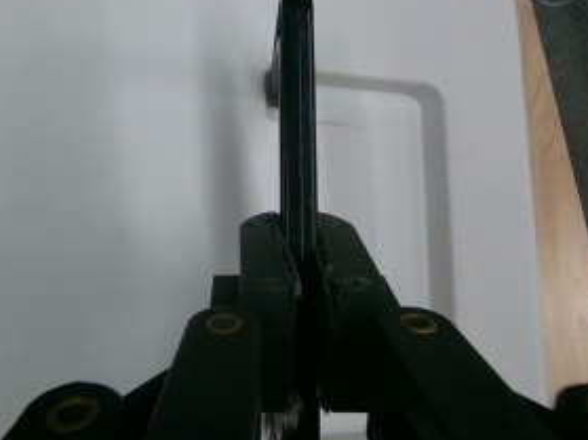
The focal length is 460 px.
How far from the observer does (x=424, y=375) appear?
0.062m

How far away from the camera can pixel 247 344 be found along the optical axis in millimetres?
67

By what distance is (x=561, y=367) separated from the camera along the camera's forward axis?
13.47 inches

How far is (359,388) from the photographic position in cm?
8.1

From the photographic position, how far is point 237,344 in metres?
0.067

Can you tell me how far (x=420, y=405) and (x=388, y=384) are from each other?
12mm

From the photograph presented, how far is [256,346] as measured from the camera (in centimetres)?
6.7

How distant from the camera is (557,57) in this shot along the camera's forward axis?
4.098 ft

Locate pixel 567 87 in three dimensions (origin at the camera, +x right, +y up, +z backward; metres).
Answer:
(0.706, 0.344, -1.247)

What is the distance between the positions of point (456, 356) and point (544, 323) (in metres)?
0.323

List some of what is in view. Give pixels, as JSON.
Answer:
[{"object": "black carry handle", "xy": [296, 110]}]

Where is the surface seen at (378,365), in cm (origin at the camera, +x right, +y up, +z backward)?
(1.4, -2.4, -7.6)

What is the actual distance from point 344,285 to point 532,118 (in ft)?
1.142

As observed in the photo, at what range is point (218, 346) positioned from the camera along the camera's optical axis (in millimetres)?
66

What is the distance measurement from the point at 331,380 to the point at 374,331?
0.012m
